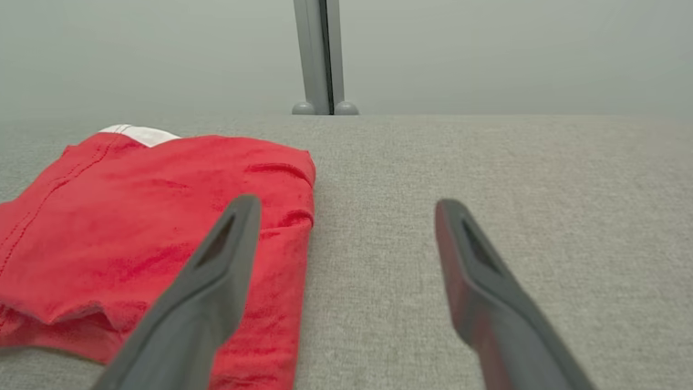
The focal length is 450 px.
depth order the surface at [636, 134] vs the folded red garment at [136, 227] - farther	surface at [636, 134]
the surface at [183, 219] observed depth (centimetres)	22.2
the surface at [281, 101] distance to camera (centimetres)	72.0
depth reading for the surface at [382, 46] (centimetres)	64.8
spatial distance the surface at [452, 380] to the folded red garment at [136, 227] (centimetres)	16.2
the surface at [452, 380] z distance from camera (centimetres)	19.3
